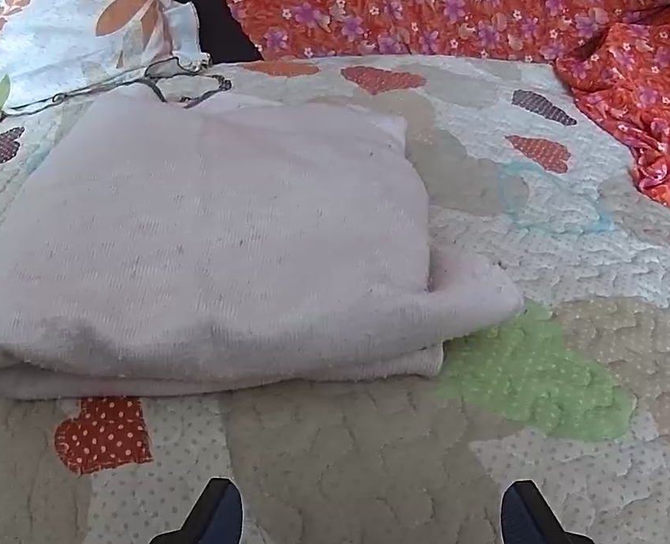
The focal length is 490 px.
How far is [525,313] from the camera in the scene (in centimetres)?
23.2

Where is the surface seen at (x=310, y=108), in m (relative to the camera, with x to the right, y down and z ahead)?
(-0.017, -0.106, 0.305)

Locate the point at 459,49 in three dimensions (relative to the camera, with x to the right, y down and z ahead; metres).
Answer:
(0.158, -0.306, 0.598)

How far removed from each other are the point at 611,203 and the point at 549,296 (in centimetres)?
14.6

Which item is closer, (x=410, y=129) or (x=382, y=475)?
(x=382, y=475)

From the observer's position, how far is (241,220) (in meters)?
0.20

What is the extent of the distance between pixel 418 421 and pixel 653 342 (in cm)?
14.4

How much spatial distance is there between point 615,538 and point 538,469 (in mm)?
40

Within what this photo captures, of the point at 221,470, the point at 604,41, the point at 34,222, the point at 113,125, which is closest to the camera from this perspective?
the point at 221,470

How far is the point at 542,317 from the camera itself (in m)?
0.23

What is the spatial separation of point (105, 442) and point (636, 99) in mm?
571

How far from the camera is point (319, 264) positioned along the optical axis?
7.06 inches

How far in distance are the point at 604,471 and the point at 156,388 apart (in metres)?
0.17

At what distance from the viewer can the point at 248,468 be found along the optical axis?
0.506ft

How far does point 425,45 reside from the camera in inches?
23.46

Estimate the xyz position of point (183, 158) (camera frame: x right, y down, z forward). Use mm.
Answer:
(-70, -55, 218)

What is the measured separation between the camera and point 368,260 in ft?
0.59

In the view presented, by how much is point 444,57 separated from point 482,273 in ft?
1.59

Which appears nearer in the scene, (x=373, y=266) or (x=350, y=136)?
(x=373, y=266)

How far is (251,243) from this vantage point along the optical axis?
7.48 inches

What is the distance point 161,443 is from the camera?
6.30 inches

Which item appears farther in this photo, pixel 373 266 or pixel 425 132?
pixel 425 132

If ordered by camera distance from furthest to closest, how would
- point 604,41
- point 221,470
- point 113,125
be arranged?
point 604,41
point 113,125
point 221,470
